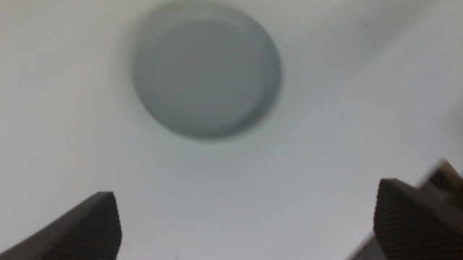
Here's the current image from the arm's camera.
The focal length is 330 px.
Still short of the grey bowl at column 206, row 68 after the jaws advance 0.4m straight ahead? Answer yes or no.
No
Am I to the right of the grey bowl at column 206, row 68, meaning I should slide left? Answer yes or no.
Yes
